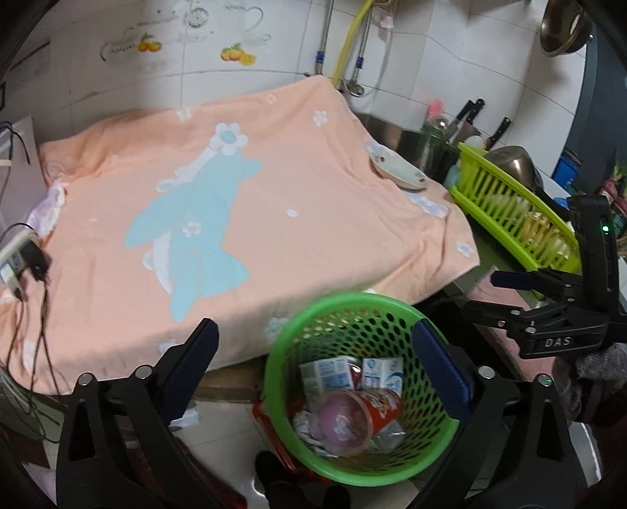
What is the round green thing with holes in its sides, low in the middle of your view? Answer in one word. Basket
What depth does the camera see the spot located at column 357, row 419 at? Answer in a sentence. The distance from the camera to the spot located at column 357, row 419 is 0.227m.
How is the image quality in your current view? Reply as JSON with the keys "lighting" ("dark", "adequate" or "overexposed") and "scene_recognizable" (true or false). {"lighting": "adequate", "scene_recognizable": true}
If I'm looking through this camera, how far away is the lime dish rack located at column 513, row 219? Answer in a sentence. The z-distance from the camera to the lime dish rack located at column 513, row 219 is 0.410m.
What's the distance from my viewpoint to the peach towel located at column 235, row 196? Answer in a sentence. The distance between the camera and the peach towel located at column 235, row 196 comes out to 0.425m.
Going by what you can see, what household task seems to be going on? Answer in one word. Tidying
